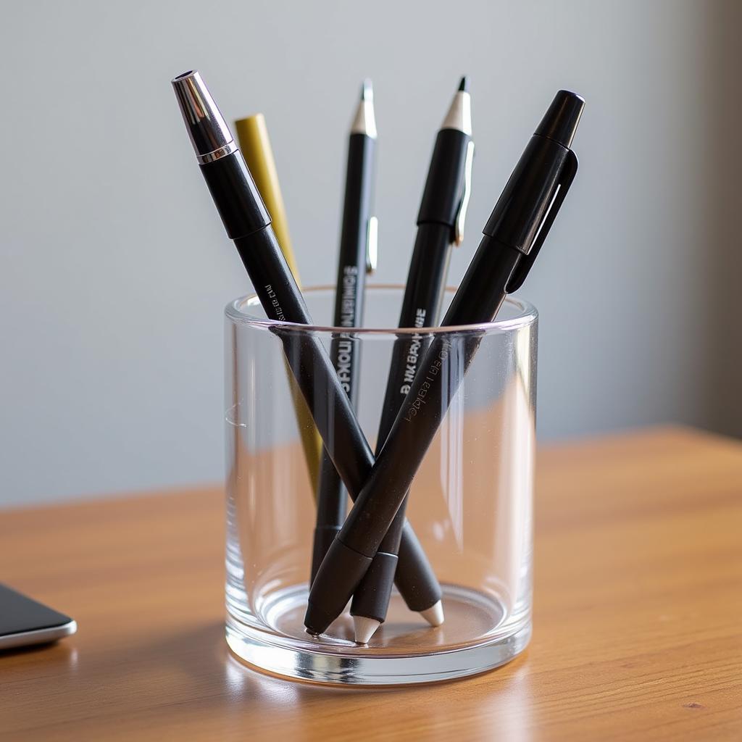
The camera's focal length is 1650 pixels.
Determine the physical width of the clear glass pen holder seen at (438,505). I need it in millimetres.
78 millimeters
What's the grasp width for the silver chrome pen cap seen at (203,118) in millimetres?
9 millimeters
The silver chrome pen cap seen at (203,118) is bigger or the black pen seen at (410,348) is bigger?
The black pen
What length does the pen clip seen at (545,224) have in millimetres?
38 millimeters
Tell me the actual length of the glass cup rim seen at (284,326). I need it in millimetres.
78 millimeters
What's the distance from my viewpoint to the glass cup rim seen at (284,326) in millimetres?
407 millimeters
